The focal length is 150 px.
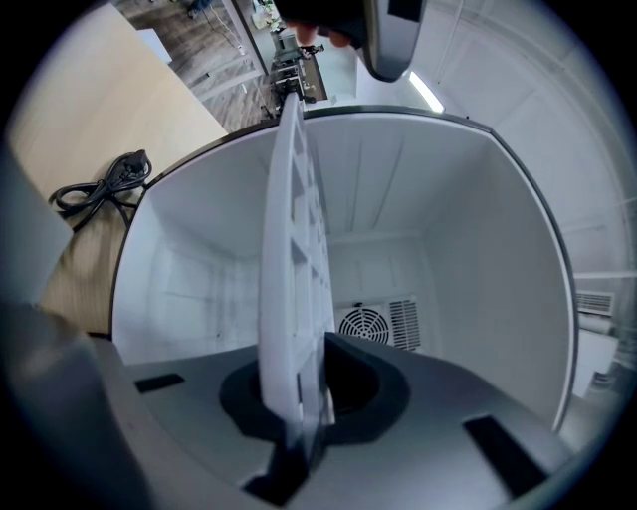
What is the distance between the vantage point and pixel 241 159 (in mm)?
114

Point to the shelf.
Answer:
(294, 248)

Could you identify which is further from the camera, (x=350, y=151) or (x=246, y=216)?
(x=246, y=216)

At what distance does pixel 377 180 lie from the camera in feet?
0.487

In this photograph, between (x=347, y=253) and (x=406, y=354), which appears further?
(x=347, y=253)

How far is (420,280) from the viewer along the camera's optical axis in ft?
0.773

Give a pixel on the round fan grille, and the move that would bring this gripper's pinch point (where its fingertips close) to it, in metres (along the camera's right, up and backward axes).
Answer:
(367,320), offset (0.083, -0.047, -0.114)

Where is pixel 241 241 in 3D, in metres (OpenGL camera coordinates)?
(-0.134, 0.026, -0.240)

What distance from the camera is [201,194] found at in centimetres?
13.8

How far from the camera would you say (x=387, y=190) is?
16.3 cm

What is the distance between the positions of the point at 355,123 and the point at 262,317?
0.466 ft

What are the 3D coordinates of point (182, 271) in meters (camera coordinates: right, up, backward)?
(-0.192, -0.021, -0.169)

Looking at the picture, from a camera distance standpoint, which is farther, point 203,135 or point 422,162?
point 203,135

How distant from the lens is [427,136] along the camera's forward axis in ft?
0.315

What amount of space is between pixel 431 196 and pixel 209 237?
0.335 meters

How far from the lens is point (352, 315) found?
0.747 feet

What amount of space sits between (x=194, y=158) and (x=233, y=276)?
218 millimetres

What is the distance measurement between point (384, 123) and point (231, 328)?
35.7 cm

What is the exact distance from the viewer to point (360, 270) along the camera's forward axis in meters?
0.258
